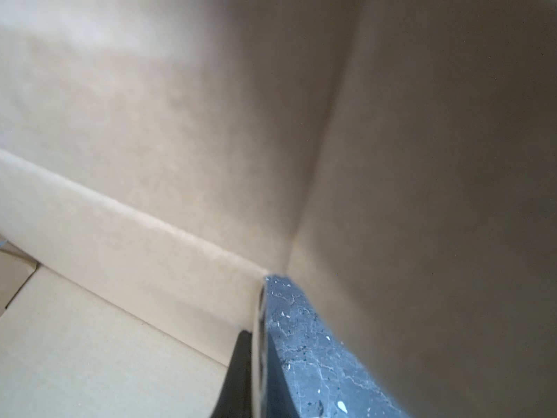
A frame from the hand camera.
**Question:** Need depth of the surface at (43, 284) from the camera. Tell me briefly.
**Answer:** About 23.7 cm from the camera.

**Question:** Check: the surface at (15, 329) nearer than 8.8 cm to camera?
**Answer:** no

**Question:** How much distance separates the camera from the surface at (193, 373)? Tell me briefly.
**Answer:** Looks like 22.5 cm.

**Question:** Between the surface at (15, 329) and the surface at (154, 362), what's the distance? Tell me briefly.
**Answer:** Best guess: 15.5 cm.

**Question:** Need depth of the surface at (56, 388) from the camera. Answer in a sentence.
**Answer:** The depth is 20.5 cm.

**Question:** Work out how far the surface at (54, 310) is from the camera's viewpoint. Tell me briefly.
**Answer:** About 22.7 cm from the camera.

